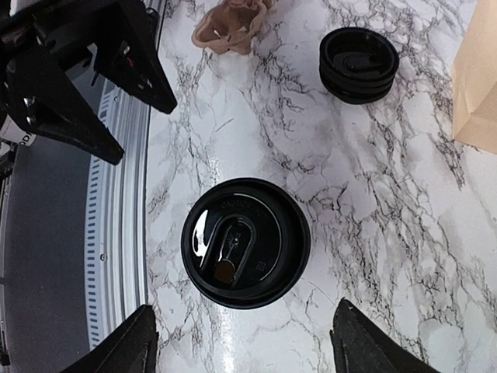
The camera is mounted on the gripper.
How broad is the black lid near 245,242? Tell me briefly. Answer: Best guess: 8.3 cm.
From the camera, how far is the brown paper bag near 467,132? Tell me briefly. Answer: About 21.2 cm.
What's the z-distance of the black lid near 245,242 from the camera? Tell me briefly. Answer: Its depth is about 16.2 cm.
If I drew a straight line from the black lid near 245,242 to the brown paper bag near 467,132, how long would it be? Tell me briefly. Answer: ~25.9 cm
